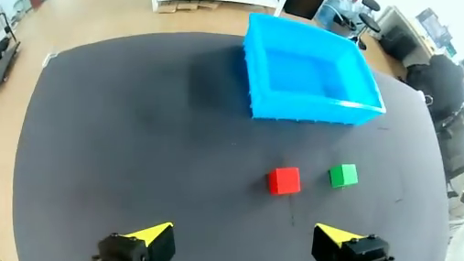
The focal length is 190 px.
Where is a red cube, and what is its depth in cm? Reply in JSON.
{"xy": [284, 179], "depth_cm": 22.8}
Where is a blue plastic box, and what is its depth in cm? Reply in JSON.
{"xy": [310, 73], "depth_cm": 32.1}
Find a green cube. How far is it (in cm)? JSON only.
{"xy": [342, 175], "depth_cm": 24.9}
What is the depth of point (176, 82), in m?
0.264
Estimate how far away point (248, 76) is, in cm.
28.4
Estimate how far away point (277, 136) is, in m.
0.273
